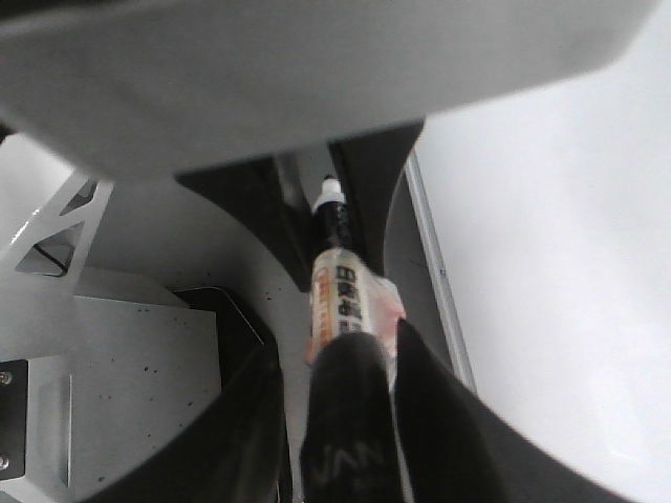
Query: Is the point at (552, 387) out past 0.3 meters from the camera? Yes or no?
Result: Yes
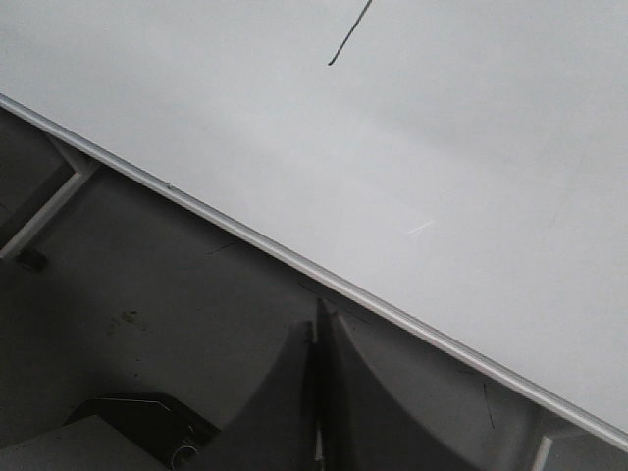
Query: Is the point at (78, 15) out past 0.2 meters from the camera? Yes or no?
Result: Yes
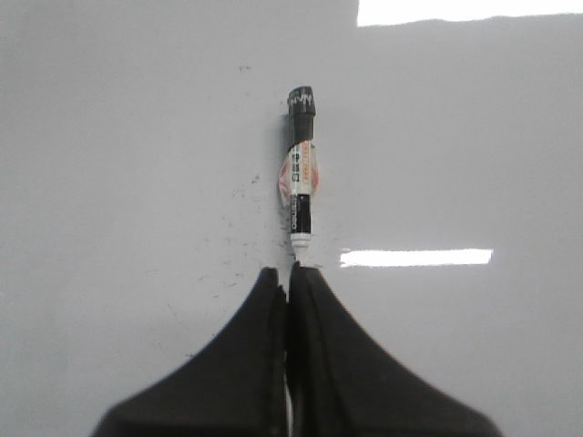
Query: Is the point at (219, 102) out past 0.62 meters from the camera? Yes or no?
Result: No
